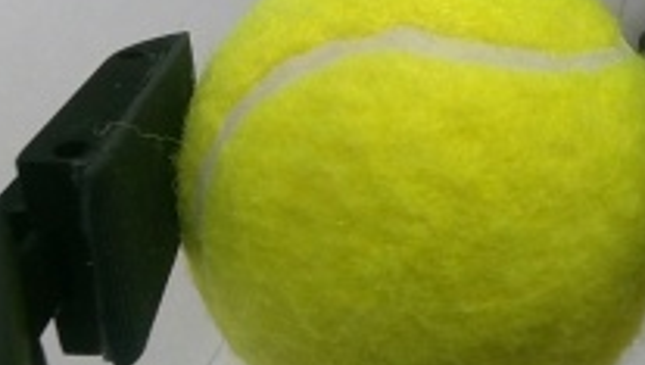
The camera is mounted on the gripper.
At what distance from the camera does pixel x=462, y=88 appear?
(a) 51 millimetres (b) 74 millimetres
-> b
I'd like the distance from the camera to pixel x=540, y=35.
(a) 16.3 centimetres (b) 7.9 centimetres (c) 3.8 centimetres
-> b
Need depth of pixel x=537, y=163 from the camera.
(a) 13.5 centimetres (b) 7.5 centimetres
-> b
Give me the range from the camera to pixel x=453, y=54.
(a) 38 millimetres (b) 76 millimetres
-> b
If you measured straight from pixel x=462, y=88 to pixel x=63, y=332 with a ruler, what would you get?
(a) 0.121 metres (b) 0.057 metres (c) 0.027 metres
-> b
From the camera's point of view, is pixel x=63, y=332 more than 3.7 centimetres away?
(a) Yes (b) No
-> a
